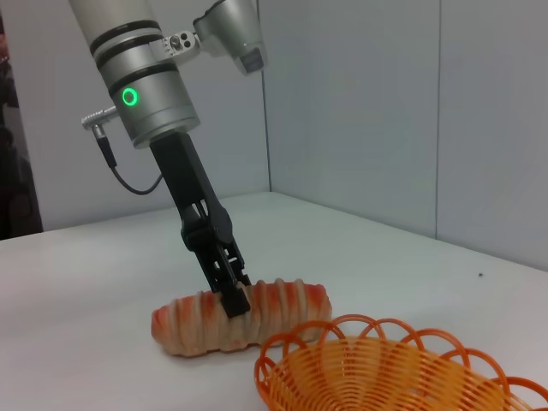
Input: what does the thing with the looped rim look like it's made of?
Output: probably plastic
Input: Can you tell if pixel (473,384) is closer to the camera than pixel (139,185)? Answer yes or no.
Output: yes
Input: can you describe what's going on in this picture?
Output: a grey robot arm with a black gripper is reaching down to a long, ridged, bread-like object in tan and reddish orange on a white table. an orange basket with a looped rim sits in front, partly cut off by the edge of the photo. pale panels stand behind the table.
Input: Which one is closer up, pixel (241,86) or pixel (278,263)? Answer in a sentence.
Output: Between pixel (278,263) and pixel (241,86), the nearer to the camera turns out to be pixel (278,263).
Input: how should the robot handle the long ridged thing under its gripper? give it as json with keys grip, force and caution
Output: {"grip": "close the fingers across its narrow side, near the middle", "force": "gentle", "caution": "it may be soft, so don't squash it, and lift it clear of the nearby rim"}
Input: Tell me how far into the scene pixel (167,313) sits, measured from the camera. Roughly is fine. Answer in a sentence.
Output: The distance from the camera to pixel (167,313) is 0.40 m.
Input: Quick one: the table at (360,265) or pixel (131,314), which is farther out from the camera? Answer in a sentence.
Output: Comparing the table at (360,265) and pixel (131,314), the more distant object is the table at (360,265).
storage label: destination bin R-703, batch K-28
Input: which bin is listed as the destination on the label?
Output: the destination bin is R-703.
